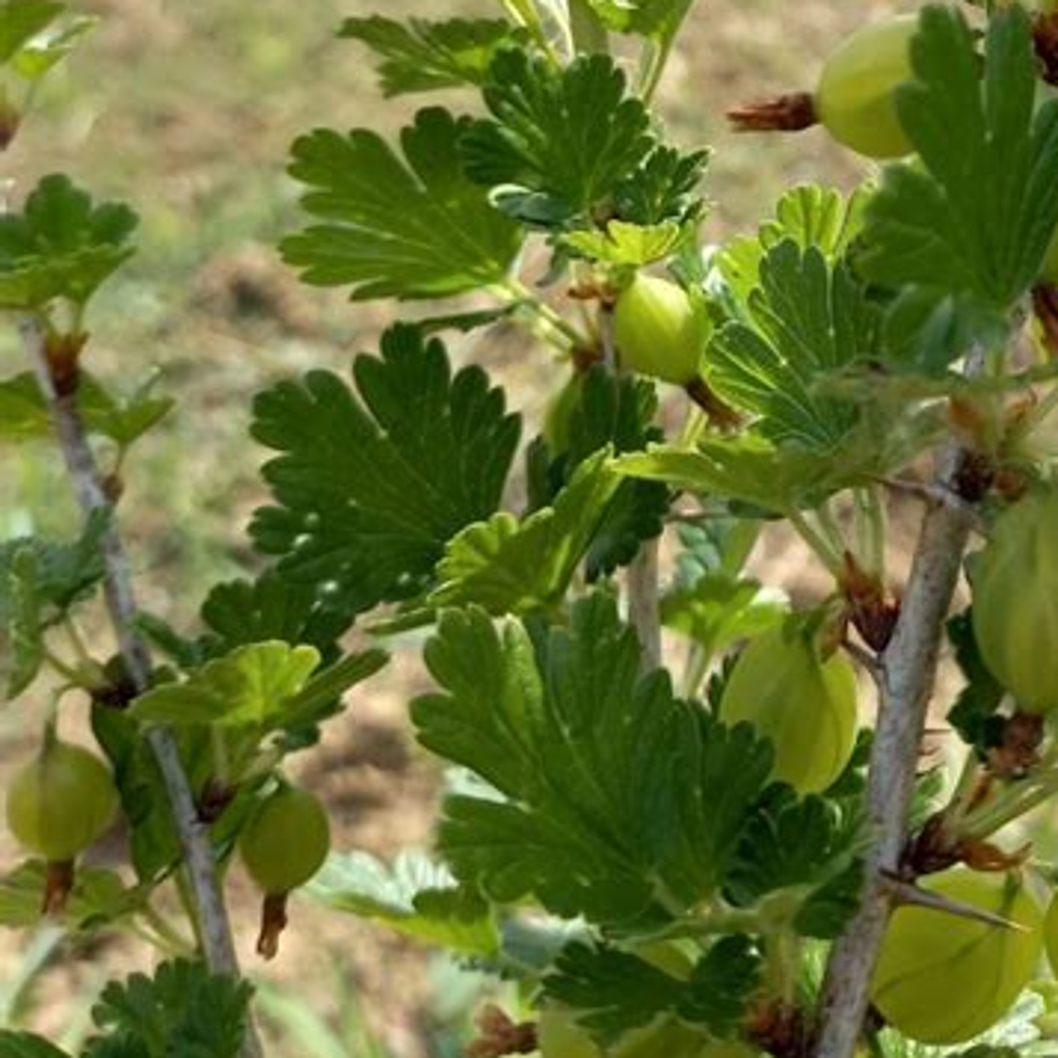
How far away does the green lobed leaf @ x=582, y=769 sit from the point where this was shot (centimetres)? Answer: 30.6 cm
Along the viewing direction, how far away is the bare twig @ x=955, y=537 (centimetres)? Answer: 30.2 cm
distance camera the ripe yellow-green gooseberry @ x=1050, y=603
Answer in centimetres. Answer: 28.3 cm
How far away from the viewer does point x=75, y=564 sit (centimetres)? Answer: 34.7 cm
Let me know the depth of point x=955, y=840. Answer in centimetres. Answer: 31.0 cm
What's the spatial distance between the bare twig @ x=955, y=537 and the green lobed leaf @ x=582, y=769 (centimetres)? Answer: 4.1 cm
